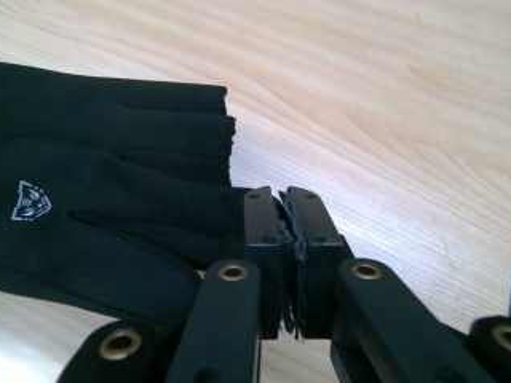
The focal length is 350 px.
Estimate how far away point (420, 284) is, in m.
0.165
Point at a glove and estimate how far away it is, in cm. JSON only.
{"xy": [45, 217], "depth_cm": 17.1}
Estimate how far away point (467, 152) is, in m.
0.199
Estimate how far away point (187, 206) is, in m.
0.171
